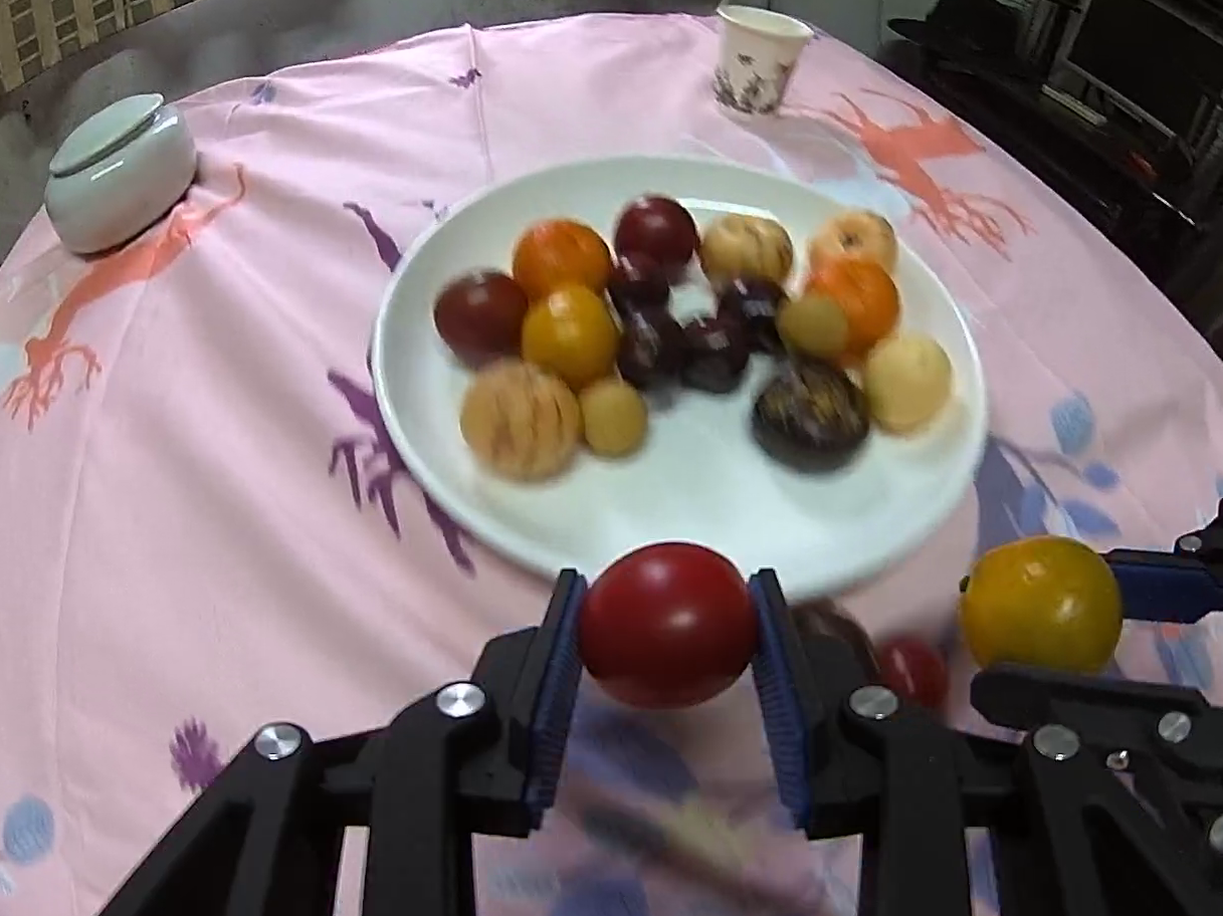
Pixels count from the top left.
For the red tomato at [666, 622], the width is 3 centimeters.
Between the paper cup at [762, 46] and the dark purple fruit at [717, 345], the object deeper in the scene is the paper cup.
